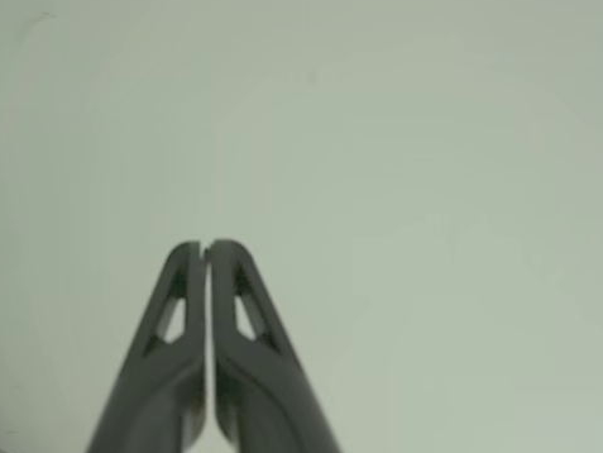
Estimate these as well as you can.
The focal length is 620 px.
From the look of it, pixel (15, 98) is 537mm from the camera.
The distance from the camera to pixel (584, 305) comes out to 765mm.
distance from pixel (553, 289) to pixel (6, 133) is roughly 613mm
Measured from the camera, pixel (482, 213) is 682mm away.
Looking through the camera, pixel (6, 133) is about 555mm away.
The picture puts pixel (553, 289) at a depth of 749mm.
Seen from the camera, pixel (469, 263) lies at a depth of 718mm.
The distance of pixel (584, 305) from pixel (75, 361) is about 602mm.
